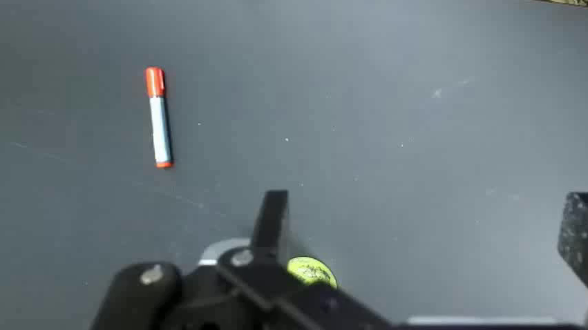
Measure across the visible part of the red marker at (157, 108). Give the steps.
True size ≈ 13.2 cm
Opposite edges: (153, 67), (164, 168)
Size in the image = √((164 - 153)² + (168 - 67)²) = 102 px
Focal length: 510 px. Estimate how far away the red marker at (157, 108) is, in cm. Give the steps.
Depth = focal length · true size / size in the image = 510 · 13.2 / 102 = 66.0 cm
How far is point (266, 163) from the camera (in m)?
0.650
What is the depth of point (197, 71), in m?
0.658
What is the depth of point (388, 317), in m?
0.636
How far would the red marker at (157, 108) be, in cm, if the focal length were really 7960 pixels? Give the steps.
Depth = focal length · true size / size in the image = 7960 · 13.2 / 102 = 1030.1 cm
